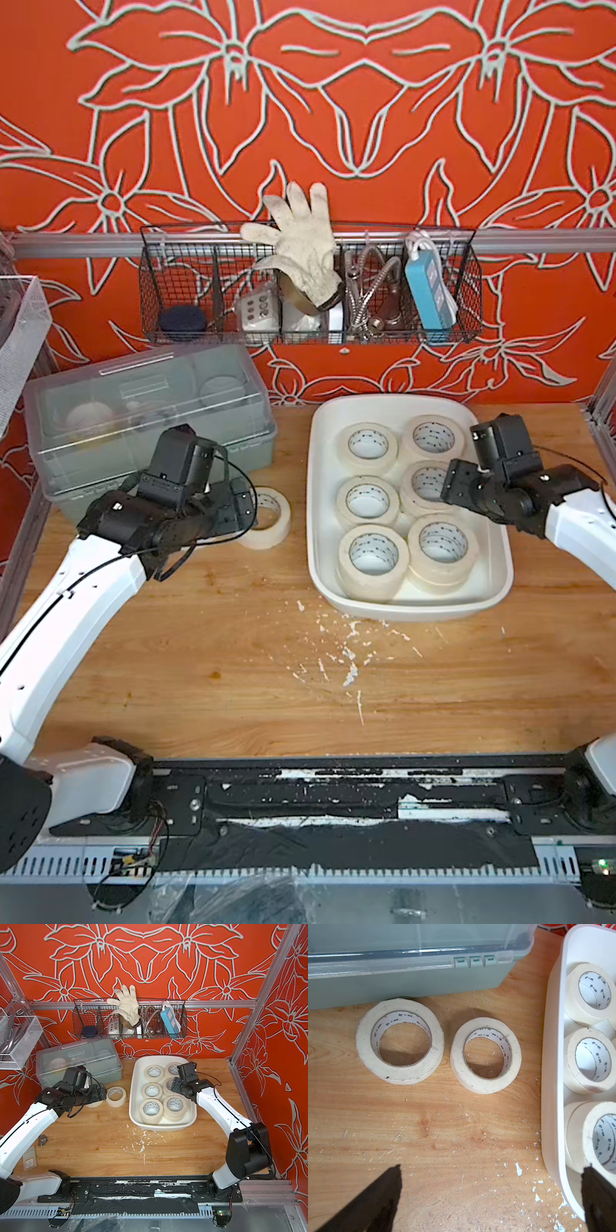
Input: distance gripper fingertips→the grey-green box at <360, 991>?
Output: around 27.6 cm
